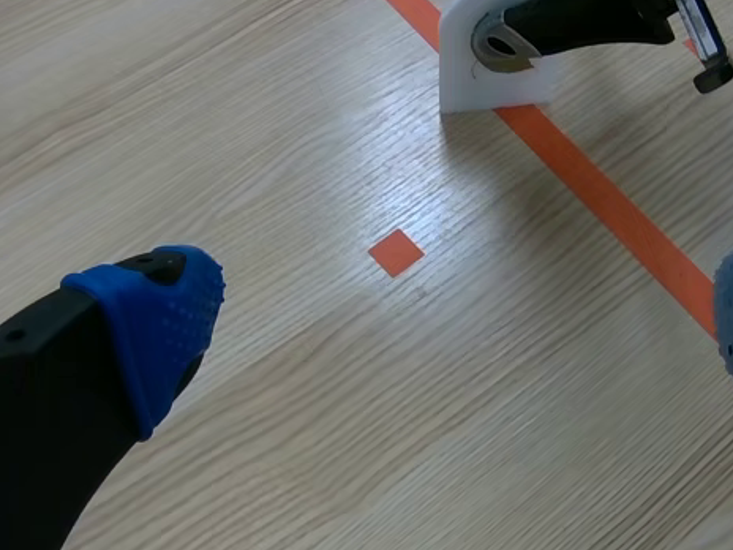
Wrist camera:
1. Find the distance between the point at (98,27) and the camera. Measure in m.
0.387m
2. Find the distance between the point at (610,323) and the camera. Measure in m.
0.282m
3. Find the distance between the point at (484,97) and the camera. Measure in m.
0.324m
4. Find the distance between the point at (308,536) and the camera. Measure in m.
0.266m
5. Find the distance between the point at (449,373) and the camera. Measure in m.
0.283m
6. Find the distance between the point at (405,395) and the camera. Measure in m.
0.282m
